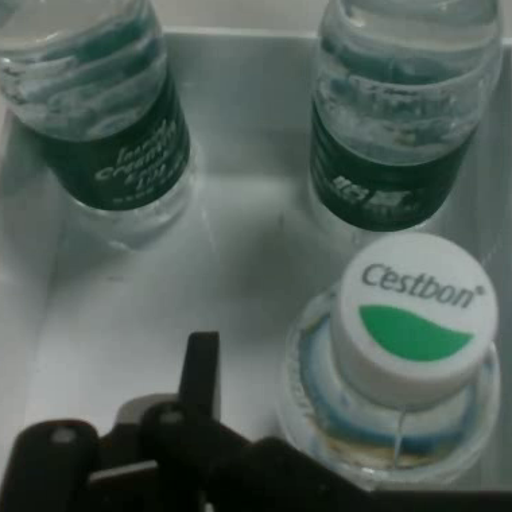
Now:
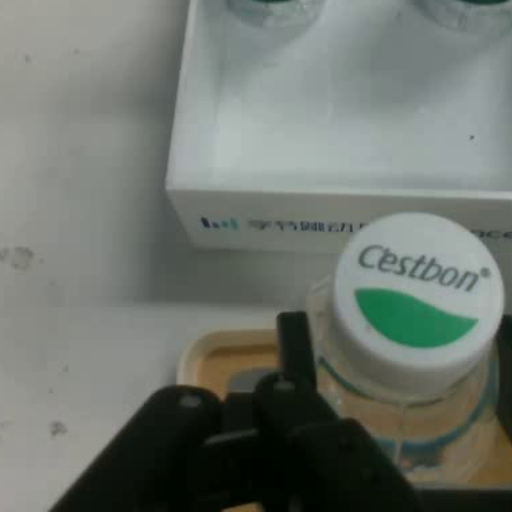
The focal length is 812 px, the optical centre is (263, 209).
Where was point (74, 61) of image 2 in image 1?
out of view
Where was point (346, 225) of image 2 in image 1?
out of view
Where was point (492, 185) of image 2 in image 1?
hidden
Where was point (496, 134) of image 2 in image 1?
hidden
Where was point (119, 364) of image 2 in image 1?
out of view
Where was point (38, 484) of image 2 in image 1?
out of view
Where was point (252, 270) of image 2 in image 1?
out of view
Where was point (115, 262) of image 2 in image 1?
out of view
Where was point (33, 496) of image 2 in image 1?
out of view
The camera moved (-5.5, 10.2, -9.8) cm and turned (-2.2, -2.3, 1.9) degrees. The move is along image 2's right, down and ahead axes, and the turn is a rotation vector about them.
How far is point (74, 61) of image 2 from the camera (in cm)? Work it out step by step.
Match in image 1: out of view, so can't triangulate
Depth ≈ 48.7 cm
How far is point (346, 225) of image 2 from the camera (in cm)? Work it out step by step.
Match in image 1: out of view, so can't triangulate
Depth ≈ 38.7 cm
